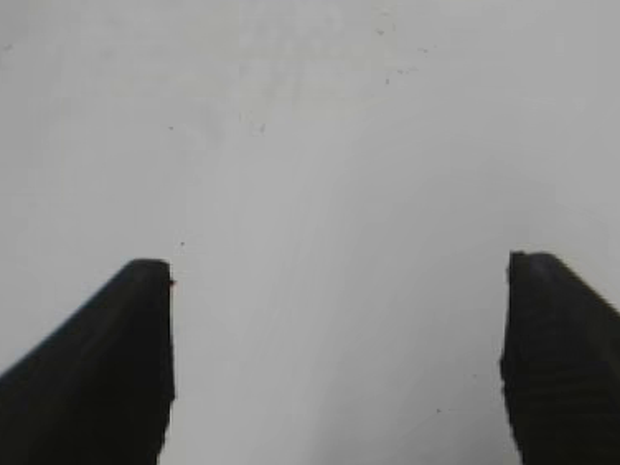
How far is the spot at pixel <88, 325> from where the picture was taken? 3.9 in.
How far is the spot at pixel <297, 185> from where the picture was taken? 15.6 in.
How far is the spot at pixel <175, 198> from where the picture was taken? 15.6 in.
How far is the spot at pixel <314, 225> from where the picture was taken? 15.1 in.
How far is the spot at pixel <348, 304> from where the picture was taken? 14.2 in.
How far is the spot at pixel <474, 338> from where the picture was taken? 13.8 in.
